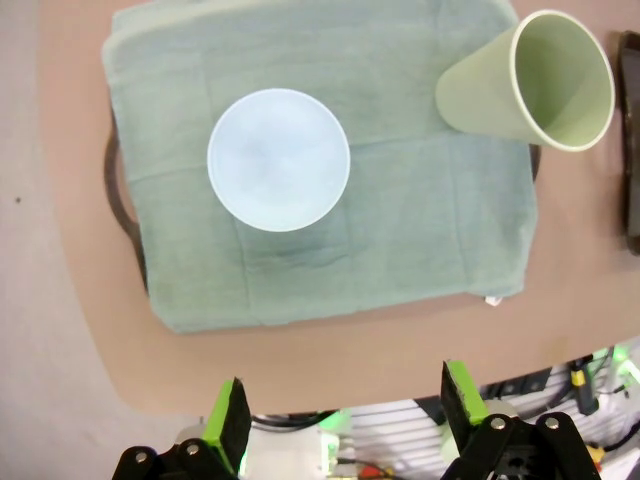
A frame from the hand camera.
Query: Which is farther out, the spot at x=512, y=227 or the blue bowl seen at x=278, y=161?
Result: spot at x=512, y=227
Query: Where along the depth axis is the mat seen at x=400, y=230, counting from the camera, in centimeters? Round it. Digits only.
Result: 35
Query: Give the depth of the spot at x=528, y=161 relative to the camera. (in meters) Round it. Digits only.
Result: 0.32
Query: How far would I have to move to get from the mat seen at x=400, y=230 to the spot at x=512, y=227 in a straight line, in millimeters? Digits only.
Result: 128
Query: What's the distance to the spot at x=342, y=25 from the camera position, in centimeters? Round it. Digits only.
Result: 28
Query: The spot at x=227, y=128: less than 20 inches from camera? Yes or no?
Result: yes
